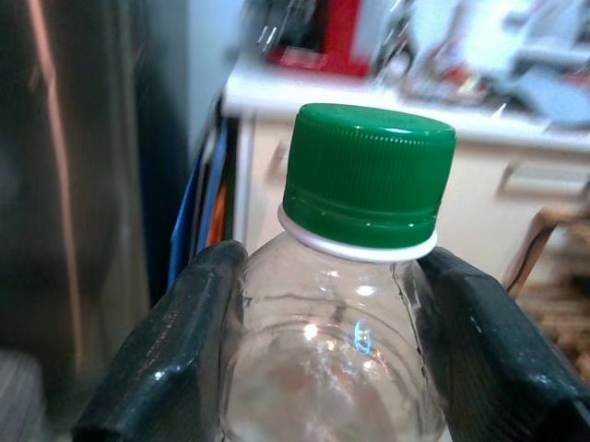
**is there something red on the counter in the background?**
Yes, there's a red object at the back of the counter.

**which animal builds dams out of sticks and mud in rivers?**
a beaver

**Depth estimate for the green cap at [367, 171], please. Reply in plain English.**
The camera sees the green cap at [367, 171] at a depth of 6.0 cm.

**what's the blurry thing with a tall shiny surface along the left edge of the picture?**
a dark, shiny metallic panel

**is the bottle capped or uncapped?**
The bottle is capped.

